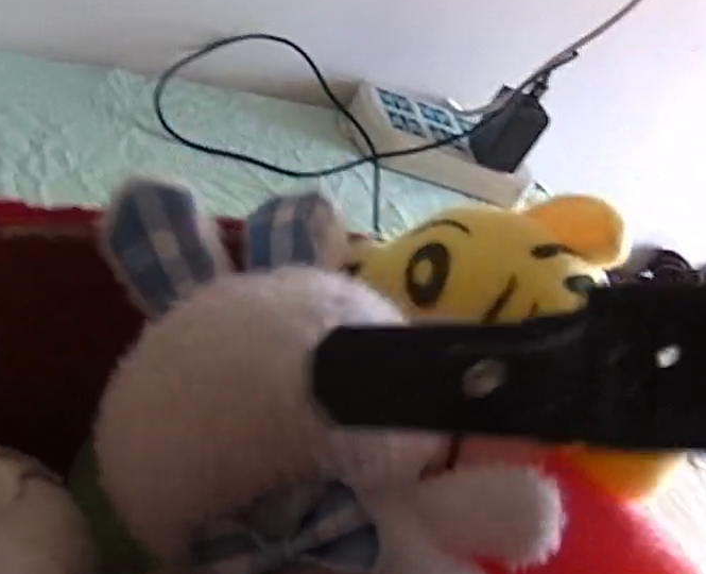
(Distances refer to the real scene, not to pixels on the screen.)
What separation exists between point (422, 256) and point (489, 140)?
1.482 feet

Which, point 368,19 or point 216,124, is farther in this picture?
point 368,19

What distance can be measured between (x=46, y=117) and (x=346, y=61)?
0.279 m

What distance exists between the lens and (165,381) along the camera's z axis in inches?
6.04

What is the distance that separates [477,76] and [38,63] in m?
0.404

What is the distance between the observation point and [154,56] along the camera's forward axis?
0.582 m

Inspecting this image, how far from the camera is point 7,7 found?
0.499m

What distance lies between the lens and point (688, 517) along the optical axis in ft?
1.610

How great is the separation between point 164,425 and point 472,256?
107mm

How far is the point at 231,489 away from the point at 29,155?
1.176 feet

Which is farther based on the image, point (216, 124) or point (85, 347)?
point (216, 124)

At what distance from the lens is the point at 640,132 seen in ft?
2.941

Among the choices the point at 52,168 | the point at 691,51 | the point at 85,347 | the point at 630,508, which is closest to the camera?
the point at 630,508

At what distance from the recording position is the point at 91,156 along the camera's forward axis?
468 millimetres

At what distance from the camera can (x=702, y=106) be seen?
910mm

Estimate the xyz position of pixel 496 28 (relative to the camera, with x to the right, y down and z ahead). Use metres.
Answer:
(0.133, -0.243, 0.702)

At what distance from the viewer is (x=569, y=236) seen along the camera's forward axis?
235 mm

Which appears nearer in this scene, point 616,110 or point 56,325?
point 56,325

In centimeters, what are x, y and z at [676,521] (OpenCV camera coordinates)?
(21.8, 14.9, 47.9)

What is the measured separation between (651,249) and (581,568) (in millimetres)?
989

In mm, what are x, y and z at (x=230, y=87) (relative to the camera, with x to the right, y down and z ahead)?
(-97, -164, 626)

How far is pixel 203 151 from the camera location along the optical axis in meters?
0.533

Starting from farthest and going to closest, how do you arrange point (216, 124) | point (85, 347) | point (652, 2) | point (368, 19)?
point (652, 2) → point (368, 19) → point (216, 124) → point (85, 347)
